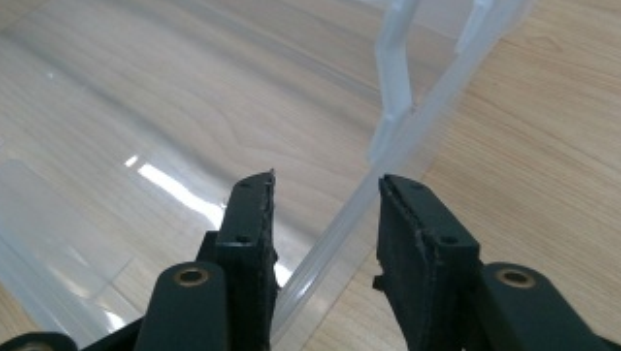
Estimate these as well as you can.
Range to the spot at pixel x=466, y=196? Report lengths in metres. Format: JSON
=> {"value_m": 0.219}
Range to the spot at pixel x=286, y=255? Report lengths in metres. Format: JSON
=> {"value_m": 0.206}
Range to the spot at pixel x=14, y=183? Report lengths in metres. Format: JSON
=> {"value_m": 0.233}
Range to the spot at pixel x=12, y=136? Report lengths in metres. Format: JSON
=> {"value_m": 0.250}
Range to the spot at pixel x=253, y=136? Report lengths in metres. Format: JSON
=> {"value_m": 0.242}
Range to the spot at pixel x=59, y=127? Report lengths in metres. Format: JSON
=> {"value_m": 0.252}
